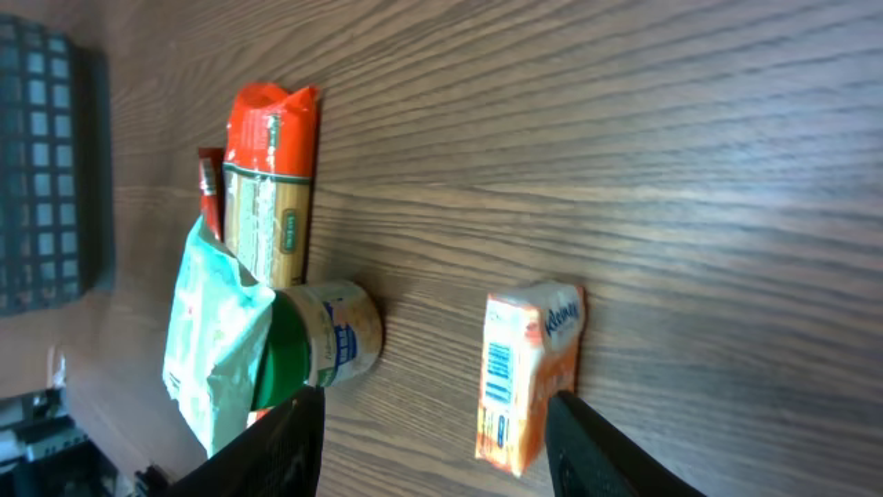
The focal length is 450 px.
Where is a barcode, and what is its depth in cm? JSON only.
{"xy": [498, 385], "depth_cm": 18.3}
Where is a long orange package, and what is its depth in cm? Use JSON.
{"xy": [534, 318], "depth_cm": 17.3}
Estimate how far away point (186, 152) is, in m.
0.462
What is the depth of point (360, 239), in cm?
30.6
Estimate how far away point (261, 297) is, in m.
0.203
